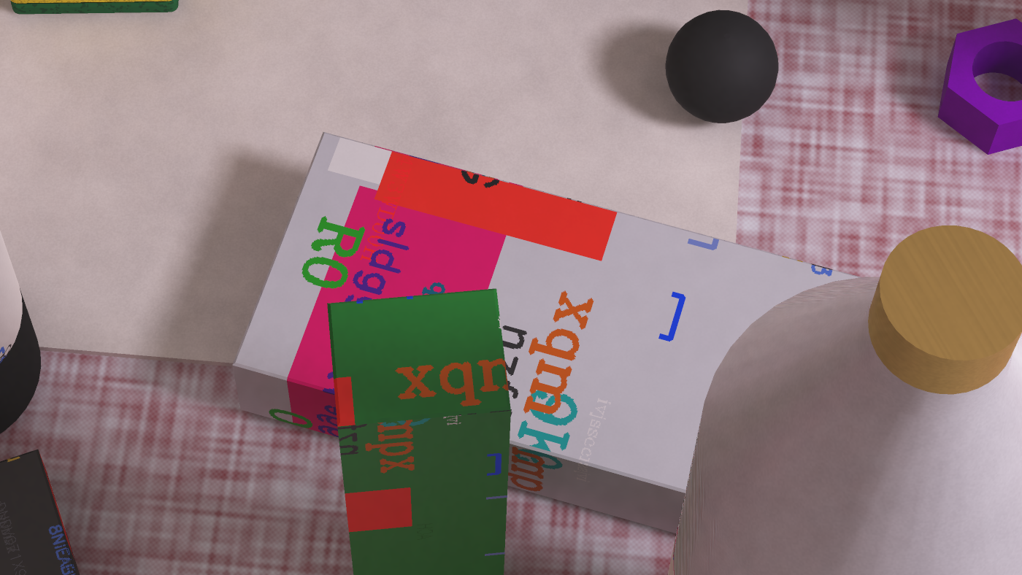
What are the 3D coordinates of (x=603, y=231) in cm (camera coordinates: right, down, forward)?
(3.0, -1.8, 80.9)

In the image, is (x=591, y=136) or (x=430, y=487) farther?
(x=591, y=136)

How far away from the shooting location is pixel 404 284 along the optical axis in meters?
0.799

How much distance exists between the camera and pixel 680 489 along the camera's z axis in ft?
2.522

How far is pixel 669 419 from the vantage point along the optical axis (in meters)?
0.779

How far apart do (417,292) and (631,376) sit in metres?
0.074

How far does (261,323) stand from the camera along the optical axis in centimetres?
79.2

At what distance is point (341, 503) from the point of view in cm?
80.6

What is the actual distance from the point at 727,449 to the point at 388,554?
0.170m

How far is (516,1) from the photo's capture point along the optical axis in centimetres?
89.1

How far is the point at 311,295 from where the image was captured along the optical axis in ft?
2.614

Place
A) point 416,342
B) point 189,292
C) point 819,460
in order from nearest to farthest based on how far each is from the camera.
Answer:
point 819,460 < point 416,342 < point 189,292

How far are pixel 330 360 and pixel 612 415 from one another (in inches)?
3.55

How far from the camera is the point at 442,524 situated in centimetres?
68.2

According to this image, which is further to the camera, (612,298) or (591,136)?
(591,136)

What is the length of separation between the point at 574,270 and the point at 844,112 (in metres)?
0.134

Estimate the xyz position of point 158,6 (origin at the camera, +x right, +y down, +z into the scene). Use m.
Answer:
(-0.124, -0.099, 0.882)
